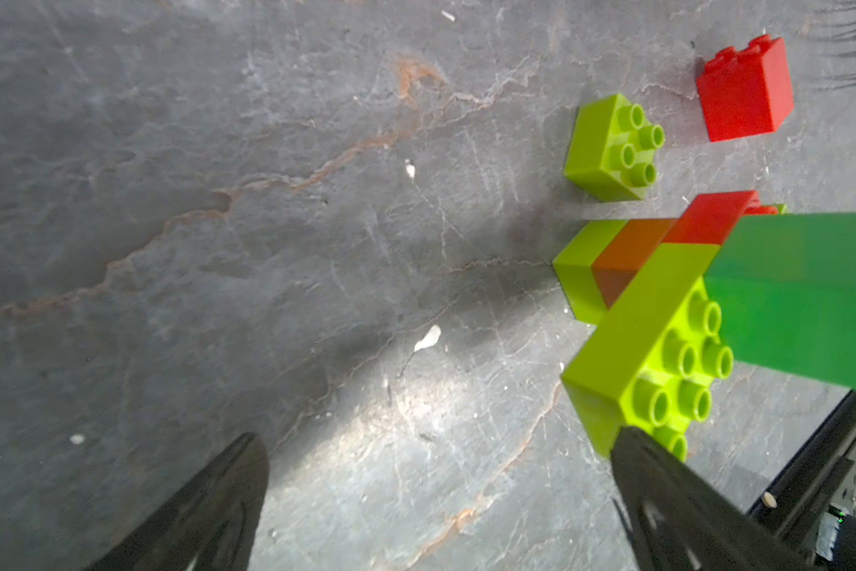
- What left/right and up/down correction puts the orange brick located at (630, 255) dead ahead of the jaws?
A. right 7.3 centimeters; up 1.8 centimeters
B. left 7.3 centimeters; up 1.8 centimeters
- A
- Would the gripper have to move left or right to meet the lime base brick located at (581, 274)?
A. right
B. left
- A
- What's the range from the camera to the lime base brick located at (581, 274)?
A. 64.6 centimeters
B. 31.5 centimeters
C. 7.5 centimeters
D. 15.4 centimeters
- D
- how far in front of the tool tip is the orange brick located at (630, 255), along the approach
A. 6.3 centimeters
B. 10.9 centimeters
- A
- What is the vertical displacement of the lime base brick located at (581, 274) from the gripper axis in the end effector's frame (centimeters)?
- up 0.6 centimeters
